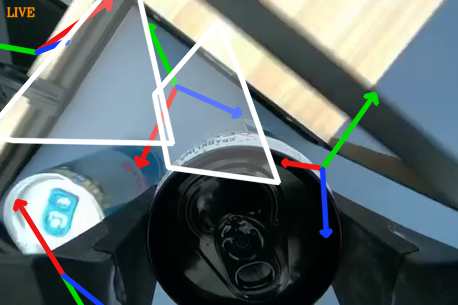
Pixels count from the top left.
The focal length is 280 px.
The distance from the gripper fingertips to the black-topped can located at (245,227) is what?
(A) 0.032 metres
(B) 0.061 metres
A
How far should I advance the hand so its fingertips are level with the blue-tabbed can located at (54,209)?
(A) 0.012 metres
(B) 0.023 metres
B
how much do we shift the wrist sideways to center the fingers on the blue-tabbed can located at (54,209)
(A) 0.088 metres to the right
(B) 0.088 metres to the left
B
